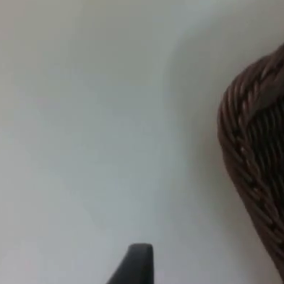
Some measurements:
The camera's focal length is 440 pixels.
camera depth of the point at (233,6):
30.1 cm
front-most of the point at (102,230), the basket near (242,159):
The basket near (242,159)
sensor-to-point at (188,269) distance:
30.5 cm
